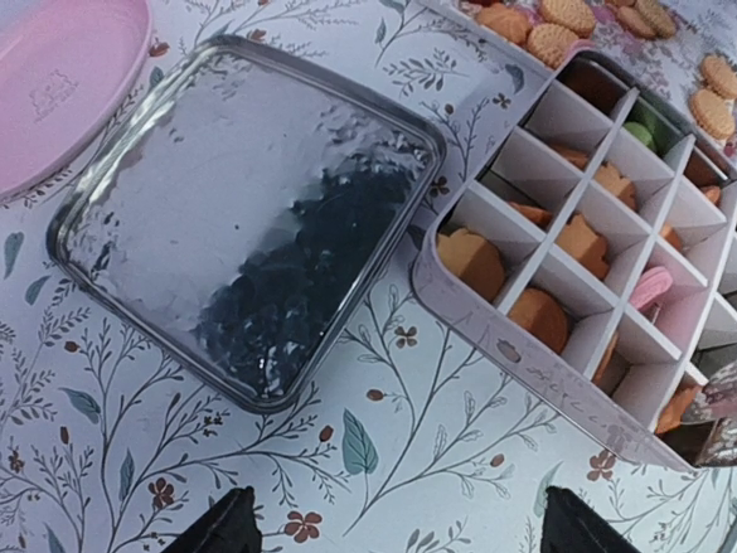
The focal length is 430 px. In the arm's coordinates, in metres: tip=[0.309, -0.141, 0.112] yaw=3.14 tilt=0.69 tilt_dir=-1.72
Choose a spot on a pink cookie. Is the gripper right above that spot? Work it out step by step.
Pink cookie: pixel (657, 280)
Spot straight below the gripper: (375, 454)
Error right in the picture ~ 0.136 m
Error up in the picture ~ 0.080 m
Picture right, in the arm's axes = (cos(yaw), sin(yaw)) = (cos(3.14), sin(3.14)) = (-1.000, 0.002)
Picture up, in the arm's axes = (-sin(yaw), cos(yaw)) = (-0.002, -1.000)
Move = error right * picture right + error up * picture up = 0.136 * (-1.000, 0.002) + 0.080 * (-0.002, -1.000) = (-0.136, -0.080) m
Target = tip + move = (0.309, -0.141) + (-0.136, -0.080) = (0.173, -0.221) m
Distance to move = sqrt((-0.136)**2 + (-0.080)**2) = 0.158 m
Lined up (within 0.02 m)? 0.158 >= 0.02, so no
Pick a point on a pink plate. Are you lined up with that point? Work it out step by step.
Pink plate: pixel (73, 53)
Spot straight below the gripper: (375, 454)
Error right in the picture ~ -0.243 m
Error up in the picture ~ 0.267 m
Picture right, in the arm's axes = (cos(yaw), sin(yaw)) = (cos(3.14), sin(3.14)) = (-1.000, 0.002)
Picture up, in the arm's axes = (-sin(yaw), cos(yaw)) = (-0.002, -1.000)
Move = error right * picture right + error up * picture up = -0.243 * (-1.000, 0.002) + 0.267 * (-0.002, -1.000) = (0.242, -0.267) m
Target = tip + move = (0.309, -0.141) + (0.242, -0.267) = (0.551, -0.408) m
Distance to move = sqrt(0.242**2 + (-0.267)**2) = 0.360 m
Lined up (within 0.02 m)? 0.360 >= 0.02, so no
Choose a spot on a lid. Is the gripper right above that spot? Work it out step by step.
Lid: pixel (242, 210)
Spot straight below the gripper: (375, 454)
Error right in the picture ~ -0.073 m
Error up in the picture ~ 0.125 m
Picture right, in the arm's axes = (cos(yaw), sin(yaw)) = (cos(3.14), sin(3.14)) = (-1.000, 0.002)
Picture up, in the arm's axes = (-sin(yaw), cos(yaw)) = (-0.002, -1.000)
Move = error right * picture right + error up * picture up = -0.073 * (-1.000, 0.002) + 0.125 * (-0.002, -1.000) = (0.073, -0.125) m
Target = tip + move = (0.309, -0.141) + (0.073, -0.125) = (0.382, -0.266) m
Distance to move = sqrt(0.073**2 + (-0.125)**2) = 0.145 m
Lined up (within 0.02 m)? 0.145 >= 0.02, so no
